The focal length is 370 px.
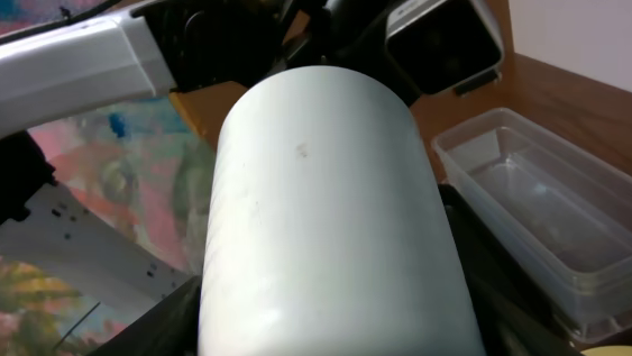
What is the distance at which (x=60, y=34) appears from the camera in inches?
9.46

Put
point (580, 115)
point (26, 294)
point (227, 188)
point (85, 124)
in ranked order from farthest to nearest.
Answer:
point (26, 294), point (85, 124), point (580, 115), point (227, 188)

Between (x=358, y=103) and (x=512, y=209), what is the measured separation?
518 millimetres

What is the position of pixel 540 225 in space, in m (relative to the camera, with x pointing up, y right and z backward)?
(-0.065, 0.309, -0.489)

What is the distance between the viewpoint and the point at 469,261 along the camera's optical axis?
497 millimetres

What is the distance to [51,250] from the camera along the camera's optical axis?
33.0cm

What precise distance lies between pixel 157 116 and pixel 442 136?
0.72m

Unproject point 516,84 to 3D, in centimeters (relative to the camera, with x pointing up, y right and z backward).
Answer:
(20.6, 44.4, -78.5)

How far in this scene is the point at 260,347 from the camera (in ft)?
0.20

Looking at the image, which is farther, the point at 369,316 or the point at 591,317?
the point at 591,317

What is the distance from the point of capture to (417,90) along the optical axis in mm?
191

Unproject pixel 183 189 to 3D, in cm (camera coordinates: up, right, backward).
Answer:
(-3.2, -37.7, -104.9)

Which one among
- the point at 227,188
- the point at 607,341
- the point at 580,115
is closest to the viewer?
the point at 227,188

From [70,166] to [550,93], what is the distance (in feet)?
3.78

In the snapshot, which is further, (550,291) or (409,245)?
(550,291)

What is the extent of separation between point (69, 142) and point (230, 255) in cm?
106.0

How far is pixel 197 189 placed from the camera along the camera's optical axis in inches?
41.61

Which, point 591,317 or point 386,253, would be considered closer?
point 386,253

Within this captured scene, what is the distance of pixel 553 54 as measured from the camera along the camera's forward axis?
0.76 meters

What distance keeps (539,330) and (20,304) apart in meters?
1.43

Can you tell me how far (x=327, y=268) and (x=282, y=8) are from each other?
0.741 feet

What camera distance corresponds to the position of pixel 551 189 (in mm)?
517

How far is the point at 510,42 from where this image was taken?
88.2 cm
